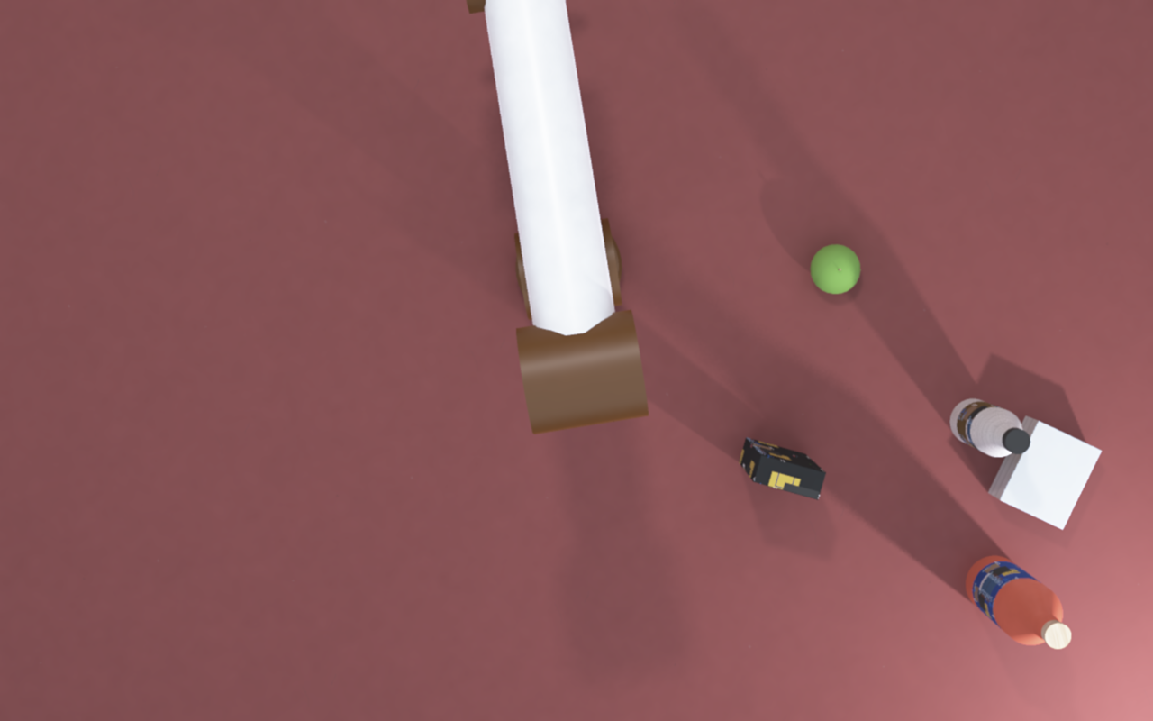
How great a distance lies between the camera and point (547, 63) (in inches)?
65.27

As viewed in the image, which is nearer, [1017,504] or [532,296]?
[532,296]

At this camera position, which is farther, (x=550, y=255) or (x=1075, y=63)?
(x=1075, y=63)

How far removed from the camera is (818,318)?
7.338ft

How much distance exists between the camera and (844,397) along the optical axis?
2.244 m

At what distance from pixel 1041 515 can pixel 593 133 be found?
29.97 inches

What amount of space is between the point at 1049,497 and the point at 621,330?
2.722 ft

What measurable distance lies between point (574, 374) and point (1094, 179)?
0.952 metres

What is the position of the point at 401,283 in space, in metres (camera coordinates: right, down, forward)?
(-0.230, -0.101, 2.233)

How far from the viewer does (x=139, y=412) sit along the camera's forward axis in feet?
7.363

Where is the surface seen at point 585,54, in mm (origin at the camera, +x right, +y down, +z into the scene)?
(12, -398, 2213)

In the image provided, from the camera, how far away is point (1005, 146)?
87.45 inches

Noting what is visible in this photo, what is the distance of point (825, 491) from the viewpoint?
2.252 metres

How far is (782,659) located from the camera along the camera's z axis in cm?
226.8

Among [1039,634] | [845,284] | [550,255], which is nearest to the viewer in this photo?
[550,255]

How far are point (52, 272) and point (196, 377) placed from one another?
232 mm

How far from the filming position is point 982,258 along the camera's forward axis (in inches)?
87.85

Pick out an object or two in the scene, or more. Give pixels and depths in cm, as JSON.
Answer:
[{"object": "bottle", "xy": [1017, 602], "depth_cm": 205.5}]
